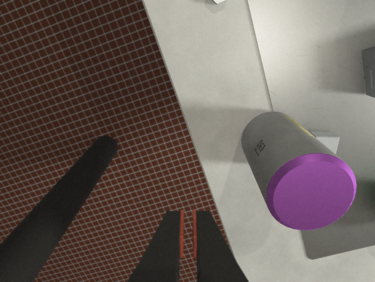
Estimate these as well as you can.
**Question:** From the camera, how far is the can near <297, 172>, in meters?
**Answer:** The can near <297, 172> is at a depth of 0.195 meters.

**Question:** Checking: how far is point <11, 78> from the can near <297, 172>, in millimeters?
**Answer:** Point <11, 78> and the can near <297, 172> are 1073 millimeters apart.

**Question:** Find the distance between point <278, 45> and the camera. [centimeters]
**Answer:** Point <278, 45> lies at roughly 28.0 centimeters from the camera.

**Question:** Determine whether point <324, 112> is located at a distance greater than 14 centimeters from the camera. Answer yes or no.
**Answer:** yes

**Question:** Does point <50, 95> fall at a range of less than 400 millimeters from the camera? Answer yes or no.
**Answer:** no

